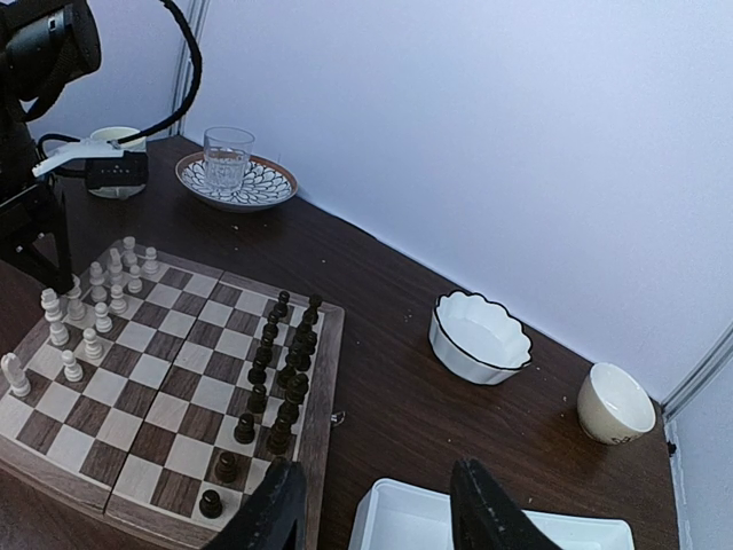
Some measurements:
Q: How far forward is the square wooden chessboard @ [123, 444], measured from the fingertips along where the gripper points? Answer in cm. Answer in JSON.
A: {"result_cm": 8.9}
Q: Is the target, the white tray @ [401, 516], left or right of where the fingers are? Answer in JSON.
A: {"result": "right"}
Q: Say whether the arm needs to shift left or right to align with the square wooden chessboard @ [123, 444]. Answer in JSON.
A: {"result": "left"}
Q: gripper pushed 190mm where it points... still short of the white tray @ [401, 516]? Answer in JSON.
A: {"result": false}
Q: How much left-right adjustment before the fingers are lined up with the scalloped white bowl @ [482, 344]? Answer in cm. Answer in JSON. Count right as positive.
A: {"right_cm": 14.4}
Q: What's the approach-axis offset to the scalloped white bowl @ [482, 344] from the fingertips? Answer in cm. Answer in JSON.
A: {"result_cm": 35.3}
